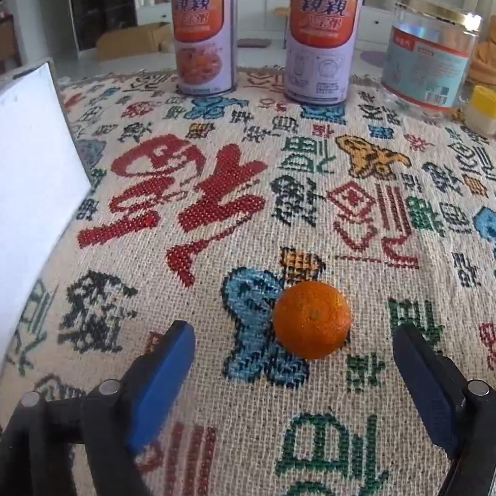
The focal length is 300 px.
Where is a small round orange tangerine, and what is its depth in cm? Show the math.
Location: (311, 317)
Opposite edges: (275, 304), (347, 333)
Size in the image = √((347 − 275)² + (333 − 304)²) = 78 px
Real size ≈ 3.1 cm
Distance from the camera = focal length × real size / size in the image = 300 × 3.1 / 78 = 11.9 cm
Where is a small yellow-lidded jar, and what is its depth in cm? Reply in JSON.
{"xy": [486, 108], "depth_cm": 25.0}
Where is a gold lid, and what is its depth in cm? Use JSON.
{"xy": [413, 2], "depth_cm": 19.6}
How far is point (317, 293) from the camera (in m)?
0.12
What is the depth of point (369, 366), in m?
0.12
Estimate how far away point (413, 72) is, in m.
0.24
